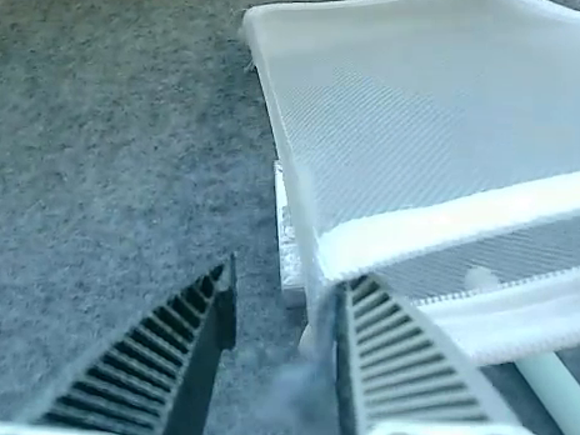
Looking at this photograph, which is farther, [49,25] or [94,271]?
[49,25]

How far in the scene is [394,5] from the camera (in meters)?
0.294

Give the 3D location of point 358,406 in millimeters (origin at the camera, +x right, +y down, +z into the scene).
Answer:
(10, 28, 87)

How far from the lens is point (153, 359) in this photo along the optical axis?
99mm

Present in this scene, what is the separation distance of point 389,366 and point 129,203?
186 millimetres

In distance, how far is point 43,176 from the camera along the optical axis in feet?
0.890

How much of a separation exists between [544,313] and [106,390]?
100 millimetres

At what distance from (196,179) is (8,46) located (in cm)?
18.3

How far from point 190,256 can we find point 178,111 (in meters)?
0.092

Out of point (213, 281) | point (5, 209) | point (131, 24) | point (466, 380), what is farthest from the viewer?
point (131, 24)

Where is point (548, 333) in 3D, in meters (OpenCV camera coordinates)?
(0.060, 0.027, 0.141)

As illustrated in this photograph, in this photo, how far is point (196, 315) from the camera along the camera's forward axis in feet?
0.378

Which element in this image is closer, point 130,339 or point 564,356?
point 130,339

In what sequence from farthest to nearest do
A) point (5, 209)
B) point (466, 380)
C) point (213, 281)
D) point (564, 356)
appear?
point (5, 209)
point (564, 356)
point (213, 281)
point (466, 380)

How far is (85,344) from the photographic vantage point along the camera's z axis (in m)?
0.215

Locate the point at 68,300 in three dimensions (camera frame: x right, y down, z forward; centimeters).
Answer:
(-9.0, 3.4, 22.8)

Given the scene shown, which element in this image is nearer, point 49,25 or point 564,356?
point 564,356

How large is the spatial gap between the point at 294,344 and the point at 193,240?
6.4 cm

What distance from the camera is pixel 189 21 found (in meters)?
0.339

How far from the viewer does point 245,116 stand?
0.927ft

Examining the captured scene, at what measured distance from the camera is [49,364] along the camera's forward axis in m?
0.212

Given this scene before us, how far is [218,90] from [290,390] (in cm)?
16.5

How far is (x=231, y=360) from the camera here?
0.206 m
